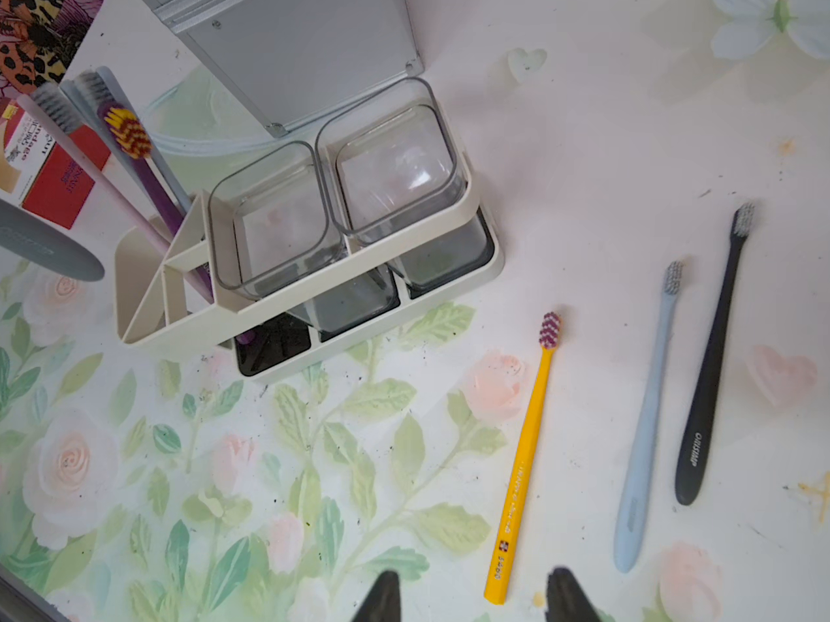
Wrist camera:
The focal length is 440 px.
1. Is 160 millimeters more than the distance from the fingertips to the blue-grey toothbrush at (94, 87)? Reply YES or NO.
NO
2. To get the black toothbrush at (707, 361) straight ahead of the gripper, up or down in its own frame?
down
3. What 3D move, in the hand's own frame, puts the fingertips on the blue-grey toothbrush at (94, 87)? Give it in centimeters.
18.7 centimeters to the left, 9.4 centimeters up and 17.8 centimeters forward
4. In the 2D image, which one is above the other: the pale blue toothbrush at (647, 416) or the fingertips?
the pale blue toothbrush at (647, 416)
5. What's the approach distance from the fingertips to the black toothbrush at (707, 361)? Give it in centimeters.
about 18.1 centimeters
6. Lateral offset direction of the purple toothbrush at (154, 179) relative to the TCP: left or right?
left
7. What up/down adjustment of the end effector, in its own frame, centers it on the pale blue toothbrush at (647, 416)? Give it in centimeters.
8.0 centimeters down
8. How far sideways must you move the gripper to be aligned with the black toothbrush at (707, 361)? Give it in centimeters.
14.7 centimeters to the right
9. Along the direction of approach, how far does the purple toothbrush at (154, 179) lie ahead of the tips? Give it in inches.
about 7.8 inches
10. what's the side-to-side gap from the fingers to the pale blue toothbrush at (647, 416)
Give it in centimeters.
11.0 centimeters to the right
